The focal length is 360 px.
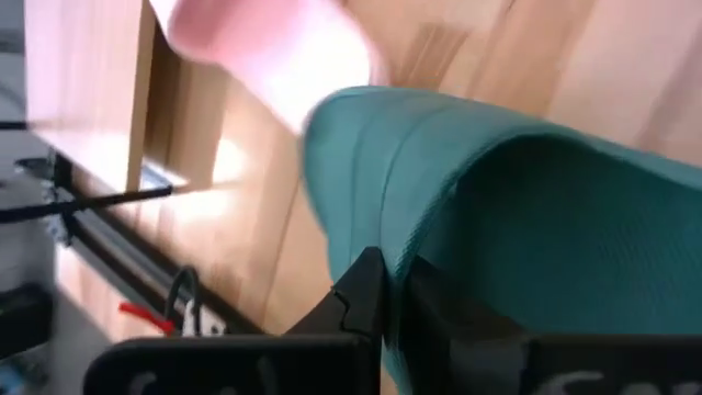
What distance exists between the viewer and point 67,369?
2.633 meters

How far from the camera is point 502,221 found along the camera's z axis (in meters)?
0.135

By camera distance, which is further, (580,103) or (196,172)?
(196,172)

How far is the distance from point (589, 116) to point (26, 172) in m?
0.574

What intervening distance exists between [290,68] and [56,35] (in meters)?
0.262

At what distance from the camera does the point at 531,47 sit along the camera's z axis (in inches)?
7.50

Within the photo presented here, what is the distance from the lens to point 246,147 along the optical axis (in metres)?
0.301

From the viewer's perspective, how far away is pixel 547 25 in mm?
185

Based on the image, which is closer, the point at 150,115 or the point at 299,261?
the point at 299,261

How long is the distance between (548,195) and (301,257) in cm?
20.7

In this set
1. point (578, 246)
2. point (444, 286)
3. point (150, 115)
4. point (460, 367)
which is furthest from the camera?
point (150, 115)

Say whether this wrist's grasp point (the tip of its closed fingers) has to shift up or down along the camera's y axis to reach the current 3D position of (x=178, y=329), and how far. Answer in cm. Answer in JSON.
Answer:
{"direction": "down", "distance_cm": 10.7}

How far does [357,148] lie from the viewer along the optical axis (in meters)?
0.139

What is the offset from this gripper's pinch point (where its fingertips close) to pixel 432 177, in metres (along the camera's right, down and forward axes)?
(0.009, -0.025, -0.021)

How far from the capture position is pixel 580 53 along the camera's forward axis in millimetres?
181

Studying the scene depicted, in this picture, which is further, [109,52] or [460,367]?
[109,52]

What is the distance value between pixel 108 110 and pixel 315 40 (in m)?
0.209

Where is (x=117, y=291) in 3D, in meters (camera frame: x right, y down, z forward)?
(-0.275, 0.105, 0.409)

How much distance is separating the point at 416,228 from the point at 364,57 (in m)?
0.167

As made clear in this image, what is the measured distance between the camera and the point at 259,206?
30.6 cm

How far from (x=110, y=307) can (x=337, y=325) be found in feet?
1.722

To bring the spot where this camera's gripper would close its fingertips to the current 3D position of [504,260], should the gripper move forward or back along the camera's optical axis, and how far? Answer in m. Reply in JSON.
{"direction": "forward", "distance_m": 0.025}

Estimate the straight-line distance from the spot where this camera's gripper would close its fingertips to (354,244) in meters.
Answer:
0.028

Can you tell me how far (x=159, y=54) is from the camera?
0.334 metres

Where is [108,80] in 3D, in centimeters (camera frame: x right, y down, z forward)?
(-21.3, -10.4, 30.4)

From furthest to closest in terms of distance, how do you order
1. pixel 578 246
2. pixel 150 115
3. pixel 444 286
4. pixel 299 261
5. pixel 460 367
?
pixel 150 115 > pixel 299 261 > pixel 578 246 > pixel 444 286 > pixel 460 367

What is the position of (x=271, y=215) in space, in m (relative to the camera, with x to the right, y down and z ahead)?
(-0.070, 0.012, 0.301)
